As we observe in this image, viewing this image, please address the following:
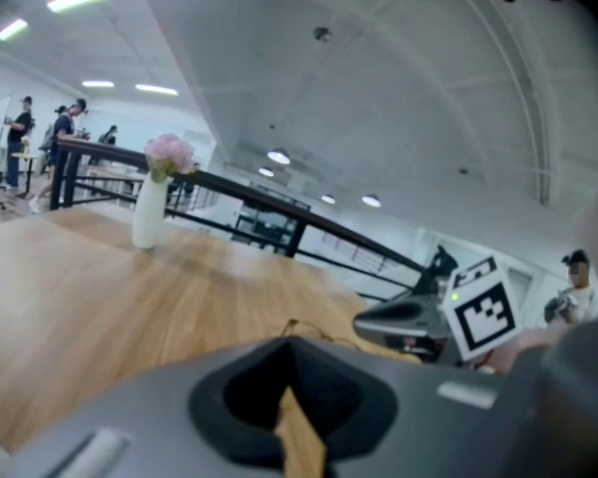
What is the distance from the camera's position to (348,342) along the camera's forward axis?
334 millimetres

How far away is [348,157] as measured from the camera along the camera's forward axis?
4.687 meters

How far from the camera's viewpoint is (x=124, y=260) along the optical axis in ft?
0.874

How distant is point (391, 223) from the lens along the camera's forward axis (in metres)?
5.832

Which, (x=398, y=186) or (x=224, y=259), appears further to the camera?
(x=398, y=186)

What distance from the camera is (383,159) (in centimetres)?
420.0

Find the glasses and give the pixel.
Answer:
[312, 332]

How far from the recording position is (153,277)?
0.273m

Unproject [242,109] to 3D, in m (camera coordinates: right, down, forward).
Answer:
(-1.298, -3.193, 3.558)

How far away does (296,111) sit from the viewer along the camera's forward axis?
3424 millimetres

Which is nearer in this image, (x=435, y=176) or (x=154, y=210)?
(x=154, y=210)

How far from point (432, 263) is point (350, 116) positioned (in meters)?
3.509

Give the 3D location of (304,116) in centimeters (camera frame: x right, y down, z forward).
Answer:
(16.7, -281.5, 353.1)

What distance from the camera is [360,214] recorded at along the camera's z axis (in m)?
6.736

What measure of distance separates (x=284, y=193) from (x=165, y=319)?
272.18 inches

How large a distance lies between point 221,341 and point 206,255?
33.4 centimetres

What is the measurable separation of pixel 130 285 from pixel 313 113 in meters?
4.317

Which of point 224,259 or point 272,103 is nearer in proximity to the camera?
point 224,259
